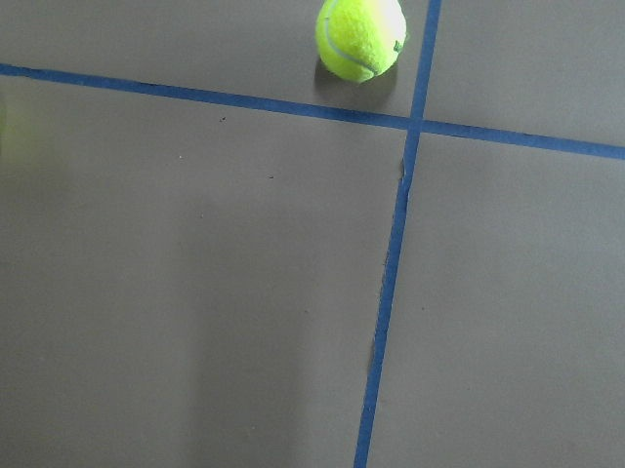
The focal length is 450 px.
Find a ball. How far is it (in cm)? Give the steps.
Pixel: (358, 33)
Edge pixels: (316, 41), (403, 41)
Apparent size = 403 - 316 = 87 px
Physical size ~ 6.3 cm
Depth = focal length * physical size / apparent size = 450 * 6.3 / 87 = 32.6 cm
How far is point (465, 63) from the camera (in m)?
0.367
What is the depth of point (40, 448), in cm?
38.8
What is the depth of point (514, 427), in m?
0.358
